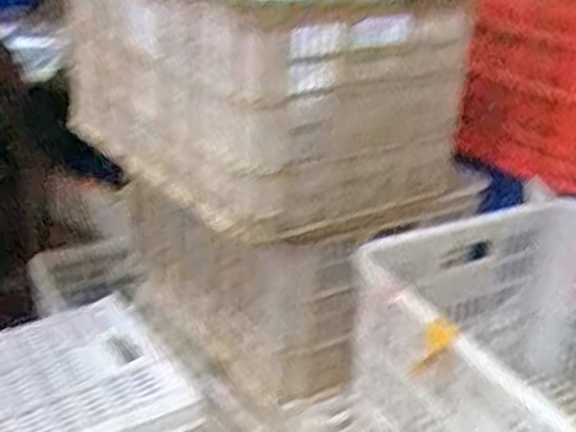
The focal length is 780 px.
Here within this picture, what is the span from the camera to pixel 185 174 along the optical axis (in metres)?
1.10

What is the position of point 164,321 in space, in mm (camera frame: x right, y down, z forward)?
(-235, 200, 1499)

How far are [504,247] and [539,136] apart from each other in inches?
8.98

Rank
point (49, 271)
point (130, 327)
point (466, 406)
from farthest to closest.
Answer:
point (49, 271) → point (130, 327) → point (466, 406)

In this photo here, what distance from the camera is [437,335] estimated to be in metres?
0.88

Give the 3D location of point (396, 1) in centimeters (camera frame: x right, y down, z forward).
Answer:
(14.7, -28.9, 104.2)

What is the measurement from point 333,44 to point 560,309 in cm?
56.1

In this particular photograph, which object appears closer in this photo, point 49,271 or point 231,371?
point 231,371

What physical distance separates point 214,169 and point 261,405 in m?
0.42

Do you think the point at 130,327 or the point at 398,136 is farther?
the point at 130,327

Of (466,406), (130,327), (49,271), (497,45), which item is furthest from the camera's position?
(49,271)

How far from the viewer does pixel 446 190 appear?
1.22 meters

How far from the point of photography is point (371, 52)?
1056 millimetres

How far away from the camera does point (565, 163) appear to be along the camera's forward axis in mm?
1262

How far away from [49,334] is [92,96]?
0.42 m

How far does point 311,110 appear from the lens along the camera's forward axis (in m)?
1.02

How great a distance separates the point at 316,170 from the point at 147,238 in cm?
53.4

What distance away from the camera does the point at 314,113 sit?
1031 mm

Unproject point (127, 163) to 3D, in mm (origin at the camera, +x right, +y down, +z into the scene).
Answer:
(-272, -90, 1336)

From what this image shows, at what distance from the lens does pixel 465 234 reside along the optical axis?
113.1 cm

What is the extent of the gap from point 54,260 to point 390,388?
1.47 metres

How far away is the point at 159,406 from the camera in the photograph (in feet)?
4.20

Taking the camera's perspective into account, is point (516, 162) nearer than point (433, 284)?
No
